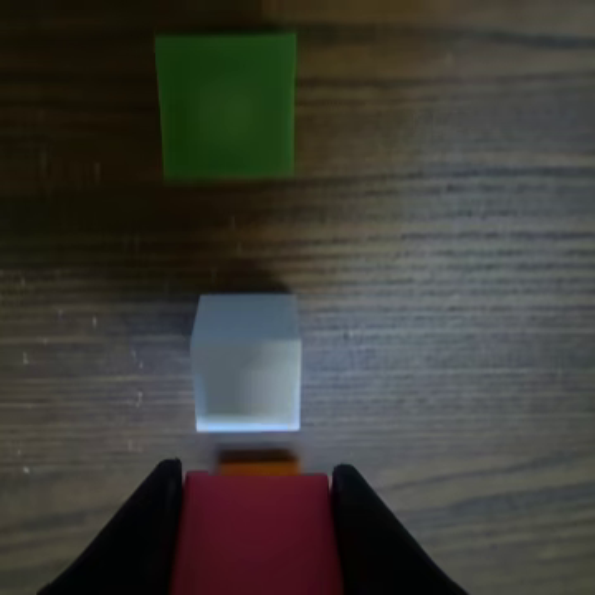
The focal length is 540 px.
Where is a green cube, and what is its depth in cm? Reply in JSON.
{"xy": [225, 104], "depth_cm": 10.2}
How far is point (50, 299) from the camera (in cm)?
14.6
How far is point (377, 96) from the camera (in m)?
0.124
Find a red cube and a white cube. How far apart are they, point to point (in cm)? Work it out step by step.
Red cube: at (257, 537), depth ≈ 7.7 cm
White cube: at (248, 359), depth ≈ 12.5 cm
Offset in the image plane ≈ 2.0 cm
Depth offset = 12.5 - 7.7 = 4.8 cm
Distance = sqrt(offset in the image plane^2 + depth offset^2) = sqrt(2.0^2 + 4.8^2) = 5.2 cm
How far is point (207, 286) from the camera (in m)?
0.144
